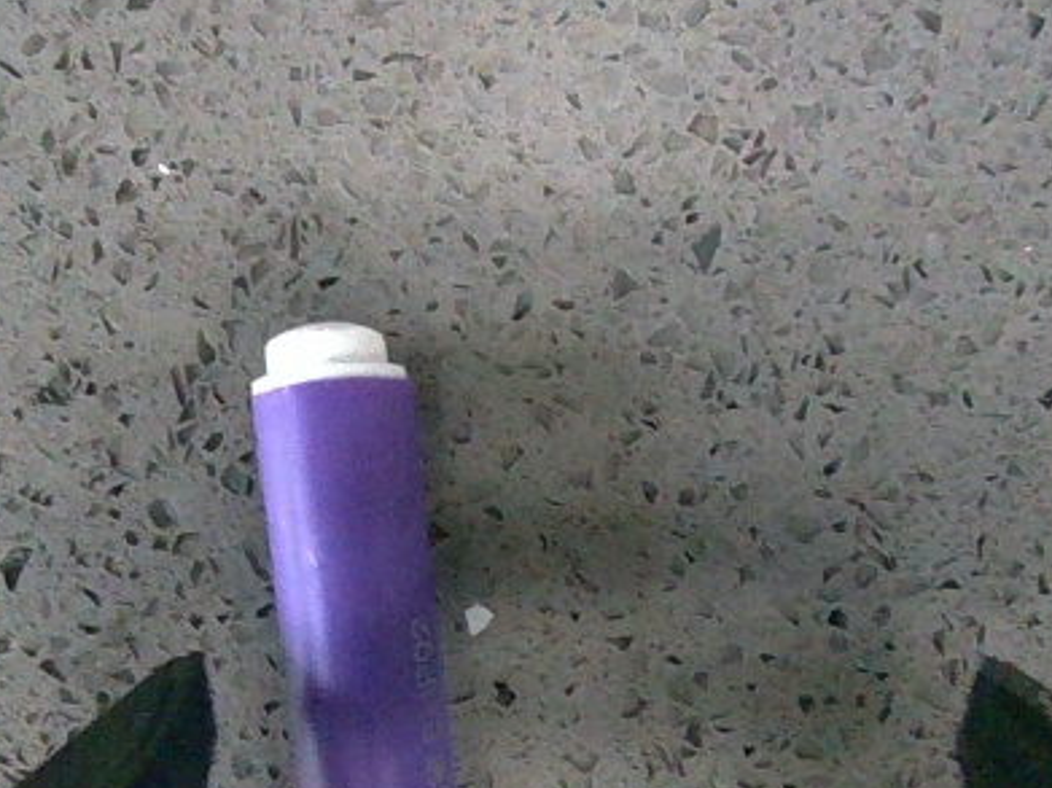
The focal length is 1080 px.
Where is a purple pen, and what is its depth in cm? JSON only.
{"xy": [337, 434], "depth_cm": 10.3}
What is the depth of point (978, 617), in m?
0.115
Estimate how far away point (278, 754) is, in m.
0.116
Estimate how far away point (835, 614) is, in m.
0.115
